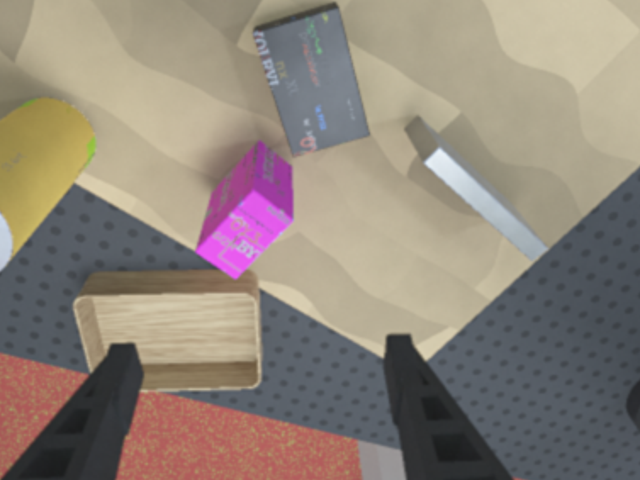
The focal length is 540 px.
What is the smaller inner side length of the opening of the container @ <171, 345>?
9.1 centimetres.
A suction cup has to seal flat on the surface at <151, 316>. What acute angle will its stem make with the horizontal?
90 degrees.
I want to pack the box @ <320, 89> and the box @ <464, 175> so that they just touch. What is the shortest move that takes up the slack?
2.6 centimetres.
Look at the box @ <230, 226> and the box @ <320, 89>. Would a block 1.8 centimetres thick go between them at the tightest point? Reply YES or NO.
NO.
